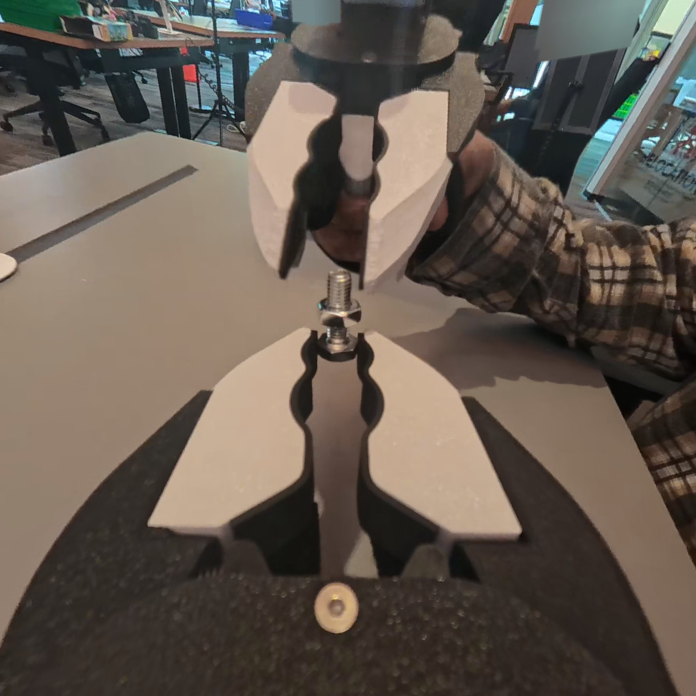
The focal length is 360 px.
1. For this image, determine the depth of the spot at [205, 468]. Use m.
0.072 m
2. How far does the camera sit from the grey table at [97, 372] in m?
0.263 m
3. how far apart the grey table at [97, 372] and the silver bolt at [338, 287]
Use m.
0.239 m
4. How far is the nut at [337, 314] from the spot at [437, 369] in m?
0.231 m
5. In this picture, how far from the camera is the spot at [599, 464] in m?
0.276 m
6. Is the camera closer to the spot at [401, 507] than to the silver bolt at [338, 287]? Answer yes or no.
Yes
